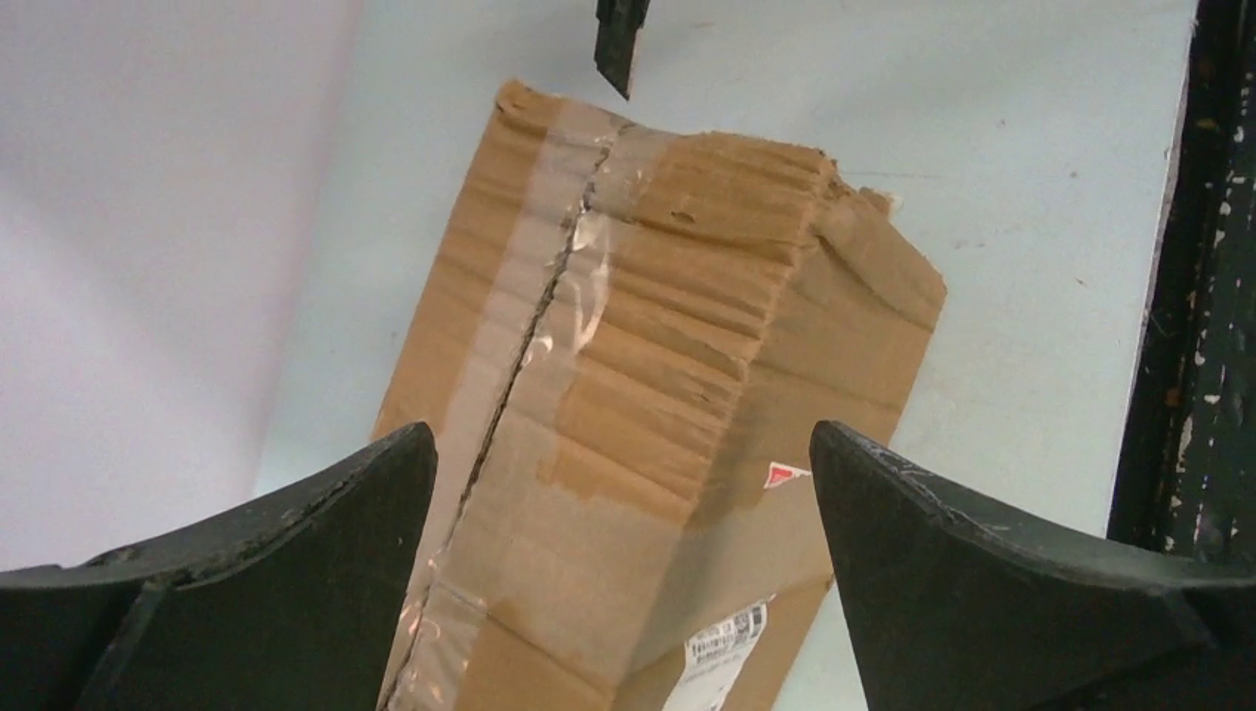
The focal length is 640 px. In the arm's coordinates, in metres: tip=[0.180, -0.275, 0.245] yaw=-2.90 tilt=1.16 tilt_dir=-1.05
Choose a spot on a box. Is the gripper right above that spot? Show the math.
Box: pixel (682, 302)
Where the gripper would land: (680, 439)
Error right in the image ≈ 0.003 m
Error up in the image ≈ 0.037 m
Image right, in the arm's axes = (cos(yaw), sin(yaw)) = (cos(-2.90), sin(-2.90)) = (-0.971, -0.239)
Image up, in the arm's axes = (-sin(yaw), cos(yaw)) = (0.239, -0.971)
Move = error right × image right + error up × image up = 0.003 × (-0.971, -0.239) + 0.037 × (0.239, -0.971) = (0.006, -0.037) m
Goal = tip + move = (0.180, -0.275) + (0.006, -0.037) = (0.186, -0.312) m
Length of the move = √(0.006² + (-0.037)²) = 0.037 m
Lined up (within 0.02 m)? 0.037 ≥ 0.02, so no
